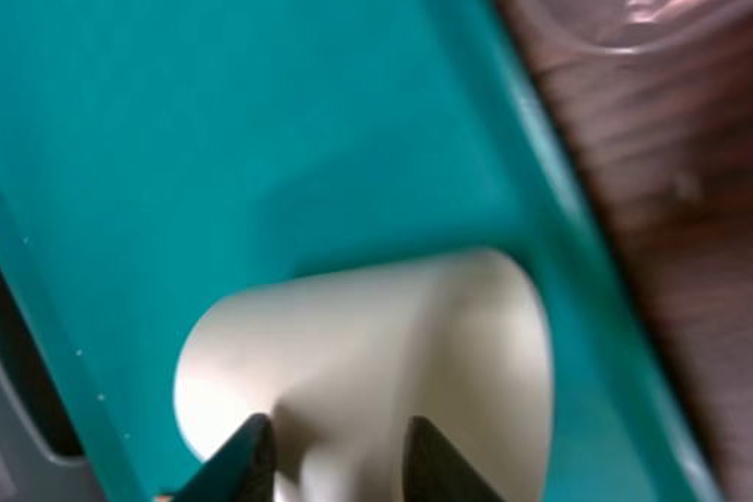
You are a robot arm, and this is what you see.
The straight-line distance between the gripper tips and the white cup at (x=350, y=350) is 2 cm.
